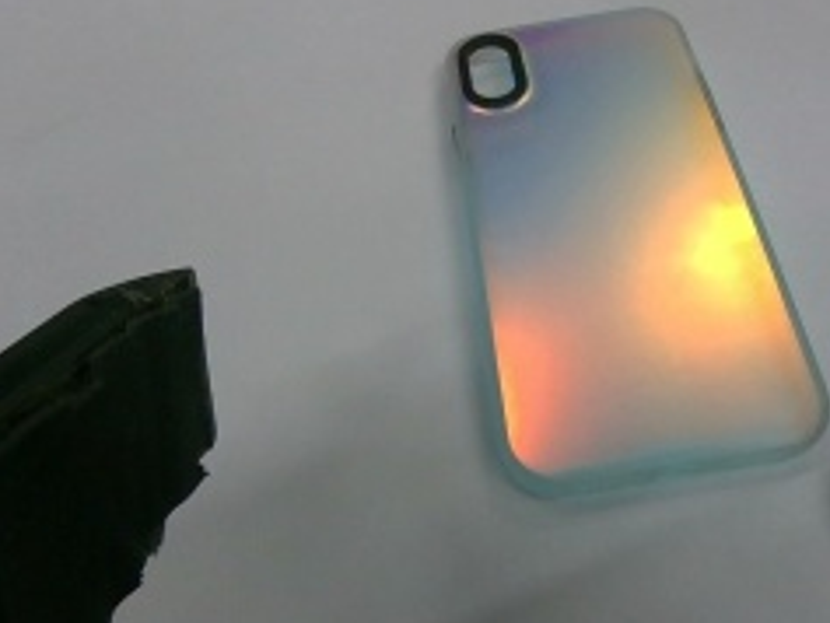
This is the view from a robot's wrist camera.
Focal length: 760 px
The real width of the iridescent case is roughly 7 cm.
The estimated depth of the iridescent case from the camera is 18 cm.
